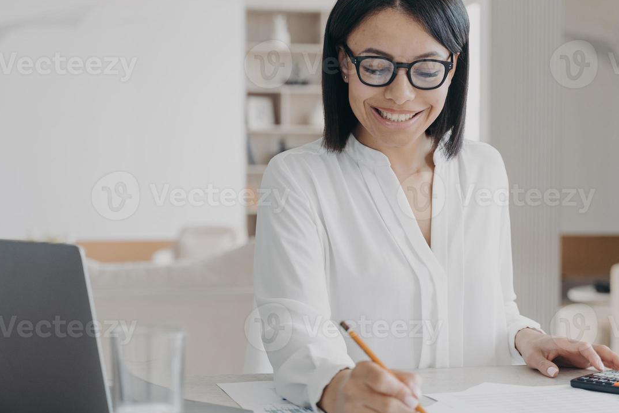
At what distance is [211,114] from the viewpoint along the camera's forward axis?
6.80 m

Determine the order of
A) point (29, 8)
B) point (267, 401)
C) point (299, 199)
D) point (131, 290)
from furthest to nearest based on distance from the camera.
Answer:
point (29, 8) → point (131, 290) → point (299, 199) → point (267, 401)

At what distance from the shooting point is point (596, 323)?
426cm

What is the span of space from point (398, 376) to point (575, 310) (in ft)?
12.9

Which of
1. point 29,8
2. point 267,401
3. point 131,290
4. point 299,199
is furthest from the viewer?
point 29,8

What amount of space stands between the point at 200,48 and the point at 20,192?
182 centimetres

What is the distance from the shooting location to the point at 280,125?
22.9 feet

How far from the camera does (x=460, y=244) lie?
63.7 inches

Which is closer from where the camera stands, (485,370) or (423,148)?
(485,370)

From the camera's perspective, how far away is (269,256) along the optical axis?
1.41m

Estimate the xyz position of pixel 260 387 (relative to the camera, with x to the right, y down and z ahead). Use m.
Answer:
(-0.08, 0.28, 1.30)

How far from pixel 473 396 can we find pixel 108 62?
6035mm

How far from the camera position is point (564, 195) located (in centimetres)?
392

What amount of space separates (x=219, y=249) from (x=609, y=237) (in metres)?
3.10

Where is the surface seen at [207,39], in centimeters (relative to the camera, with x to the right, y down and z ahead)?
(-83, -136, 682)

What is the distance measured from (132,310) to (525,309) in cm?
157

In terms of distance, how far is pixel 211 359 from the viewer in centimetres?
277

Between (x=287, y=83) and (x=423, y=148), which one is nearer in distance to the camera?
(x=423, y=148)

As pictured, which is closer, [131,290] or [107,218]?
[131,290]

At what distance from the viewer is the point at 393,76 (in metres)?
1.48

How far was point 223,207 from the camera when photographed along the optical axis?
22.5 feet

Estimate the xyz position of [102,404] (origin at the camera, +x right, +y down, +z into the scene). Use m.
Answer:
(-0.23, 0.22, 0.94)

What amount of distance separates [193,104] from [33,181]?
139 centimetres
